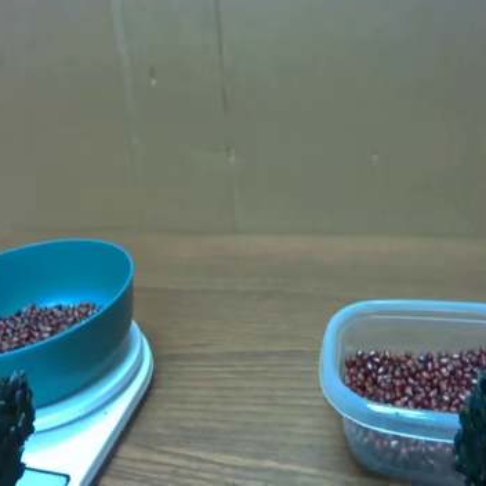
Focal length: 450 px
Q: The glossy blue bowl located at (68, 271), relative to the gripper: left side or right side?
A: left
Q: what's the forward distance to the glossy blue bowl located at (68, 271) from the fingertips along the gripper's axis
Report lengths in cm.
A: 29.0 cm
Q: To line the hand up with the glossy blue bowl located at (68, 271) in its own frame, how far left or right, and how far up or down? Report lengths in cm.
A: 17.3 cm left, 13.1 cm down
